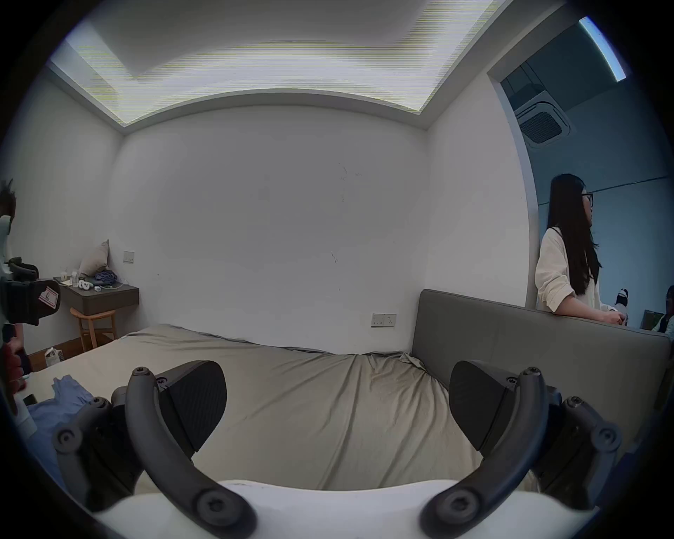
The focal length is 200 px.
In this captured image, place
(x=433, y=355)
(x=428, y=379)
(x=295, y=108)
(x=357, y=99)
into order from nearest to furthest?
(x=428, y=379) < (x=433, y=355) < (x=357, y=99) < (x=295, y=108)

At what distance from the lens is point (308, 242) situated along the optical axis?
4.188 ft

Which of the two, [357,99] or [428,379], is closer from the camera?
[428,379]

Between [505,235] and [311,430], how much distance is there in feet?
3.661

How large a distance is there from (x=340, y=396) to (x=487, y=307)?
0.765 m

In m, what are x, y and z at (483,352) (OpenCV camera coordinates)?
(0.630, 0.353, 0.661)

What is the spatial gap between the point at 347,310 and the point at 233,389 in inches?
33.38

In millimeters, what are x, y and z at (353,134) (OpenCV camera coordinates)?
(126, -1022, 1288)

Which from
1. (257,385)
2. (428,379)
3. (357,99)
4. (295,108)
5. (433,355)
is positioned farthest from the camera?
(295,108)

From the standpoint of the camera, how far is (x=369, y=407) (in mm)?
721

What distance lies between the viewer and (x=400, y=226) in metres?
1.335

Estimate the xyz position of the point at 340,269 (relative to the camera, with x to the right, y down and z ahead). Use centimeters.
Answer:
(2.2, -0.4, 130.2)

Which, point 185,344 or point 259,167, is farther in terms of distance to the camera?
point 259,167

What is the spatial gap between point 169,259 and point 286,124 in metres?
1.362

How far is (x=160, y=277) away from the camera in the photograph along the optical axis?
3.794ft

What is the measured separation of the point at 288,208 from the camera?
1.258m

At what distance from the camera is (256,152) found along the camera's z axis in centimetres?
122.0

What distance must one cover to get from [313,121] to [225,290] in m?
1.407

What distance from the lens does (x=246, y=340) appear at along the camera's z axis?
1244 mm

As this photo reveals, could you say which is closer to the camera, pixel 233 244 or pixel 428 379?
pixel 428 379

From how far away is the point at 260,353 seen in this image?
1117mm

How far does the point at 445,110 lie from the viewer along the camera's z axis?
1.044 m

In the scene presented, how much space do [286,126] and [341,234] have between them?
95.2cm
